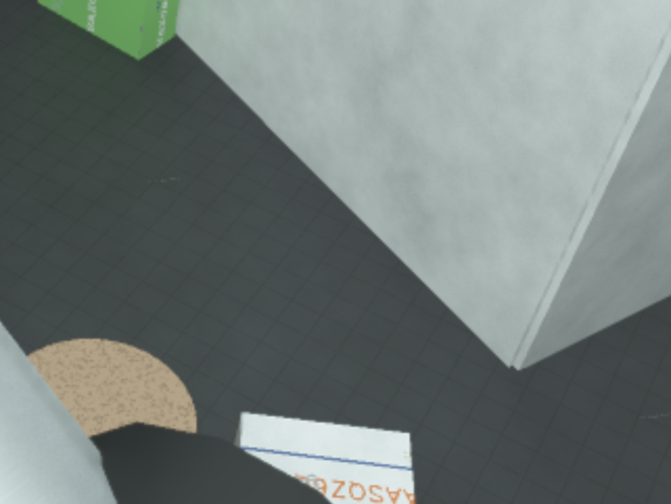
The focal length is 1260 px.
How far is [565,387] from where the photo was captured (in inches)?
27.55

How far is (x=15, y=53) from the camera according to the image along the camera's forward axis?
813 millimetres

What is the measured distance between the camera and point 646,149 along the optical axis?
60.8cm

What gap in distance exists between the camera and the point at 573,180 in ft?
2.030

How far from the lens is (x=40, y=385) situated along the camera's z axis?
10.04 inches

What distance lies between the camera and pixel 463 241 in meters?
0.696

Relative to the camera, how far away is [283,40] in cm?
76.4
